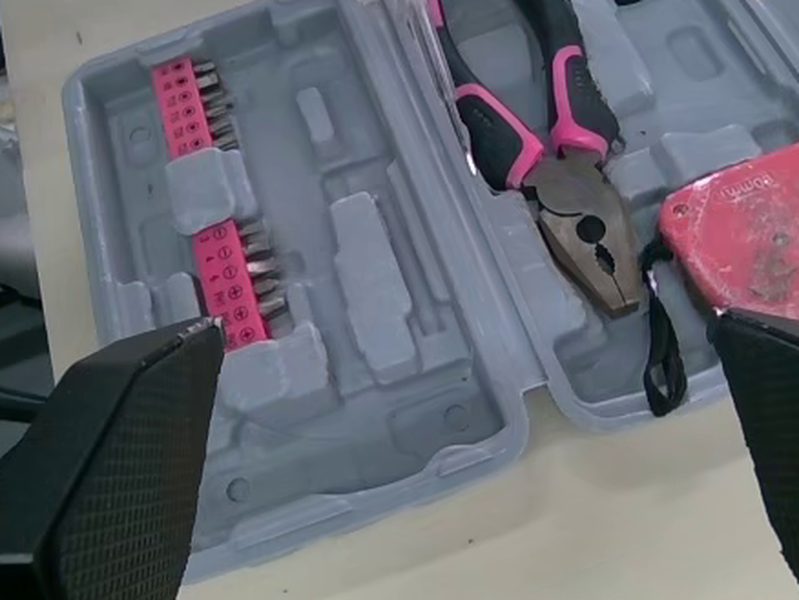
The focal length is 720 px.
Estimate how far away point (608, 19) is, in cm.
26.1
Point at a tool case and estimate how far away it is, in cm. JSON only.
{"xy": [435, 309], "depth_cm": 22.9}
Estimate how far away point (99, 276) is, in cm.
24.1
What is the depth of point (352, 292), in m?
0.230
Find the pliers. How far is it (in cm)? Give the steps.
Pixel: (584, 221)
Endpoints: (475, 163), (608, 109)
Apparent size = sqrt((608 - 475)^2 + (163 - 109)^2) = 144 px
True size: about 4.8 cm
Distance from the camera = focal length * true size / apparent size = 720 * 4.8 / 144 = 24.0 cm
